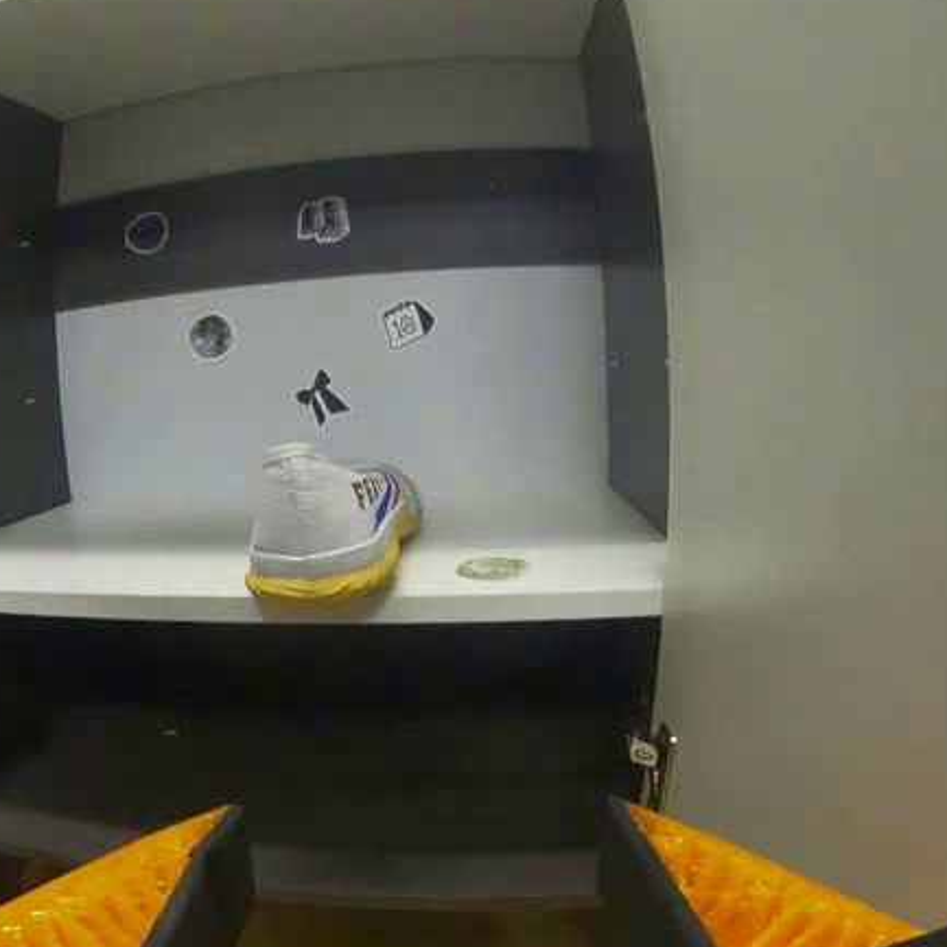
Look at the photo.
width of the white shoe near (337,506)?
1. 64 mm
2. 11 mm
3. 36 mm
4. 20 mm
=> 1
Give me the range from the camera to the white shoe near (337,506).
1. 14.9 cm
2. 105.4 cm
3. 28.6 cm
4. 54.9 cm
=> 3
